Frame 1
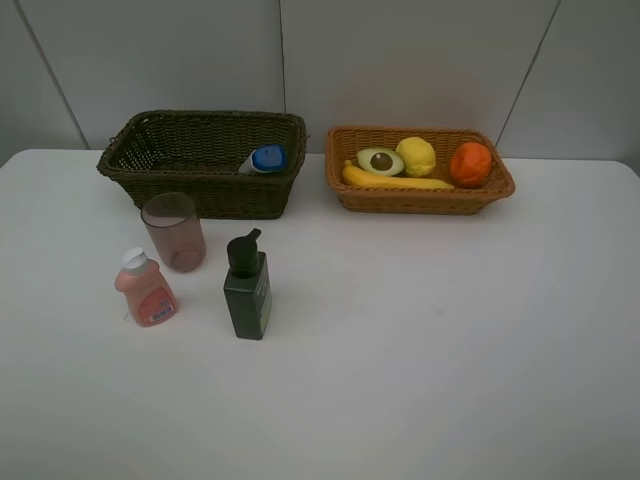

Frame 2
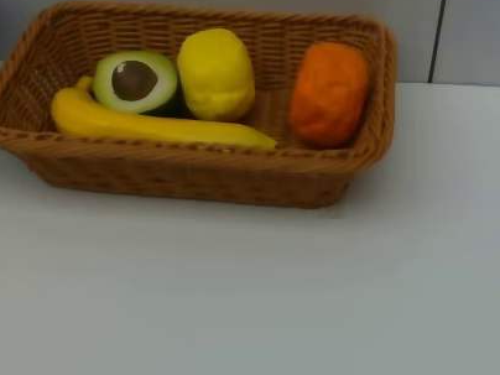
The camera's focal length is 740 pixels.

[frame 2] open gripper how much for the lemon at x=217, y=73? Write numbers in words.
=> six centimetres
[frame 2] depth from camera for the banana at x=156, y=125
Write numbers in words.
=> fifty-five centimetres
